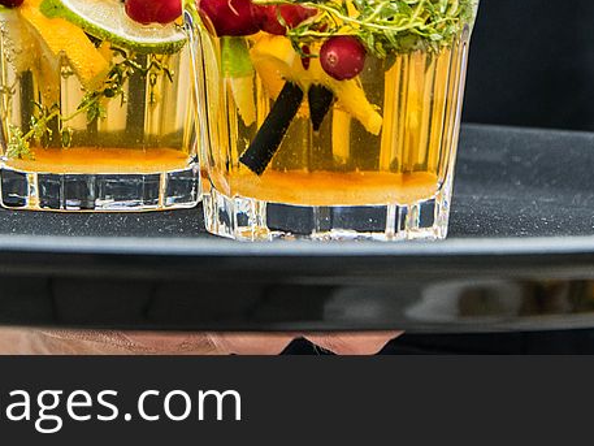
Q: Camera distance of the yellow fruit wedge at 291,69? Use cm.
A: Estimated at 72.2 centimeters.
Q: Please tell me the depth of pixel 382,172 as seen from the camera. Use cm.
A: That's 73.0 centimeters.
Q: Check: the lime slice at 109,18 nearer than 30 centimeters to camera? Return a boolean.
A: false
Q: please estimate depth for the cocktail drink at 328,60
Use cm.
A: I'd say 71.8 centimeters.
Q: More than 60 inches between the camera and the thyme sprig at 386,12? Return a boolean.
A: false
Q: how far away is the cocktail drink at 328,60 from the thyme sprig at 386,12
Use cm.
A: My estimate is 2.2 centimeters.
